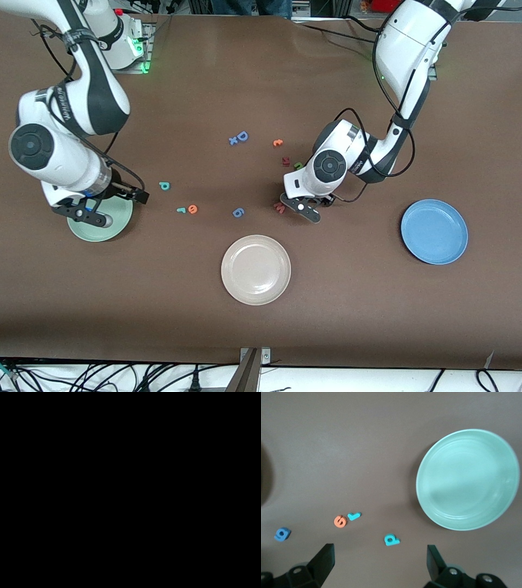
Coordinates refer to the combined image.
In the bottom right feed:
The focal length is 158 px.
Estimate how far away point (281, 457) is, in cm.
32.2
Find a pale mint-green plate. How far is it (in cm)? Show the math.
Position in the image: (467, 480)
Opposite edges: (467, 429), (467, 530)
Size in pixels = 530 - 429 = 101 px
Real size ~ 19.8 cm
Distance = focal length * real size / size in pixels = 158 * 19.8 / 101 = 31.0 cm
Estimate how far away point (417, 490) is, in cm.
30.3
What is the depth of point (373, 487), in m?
0.333
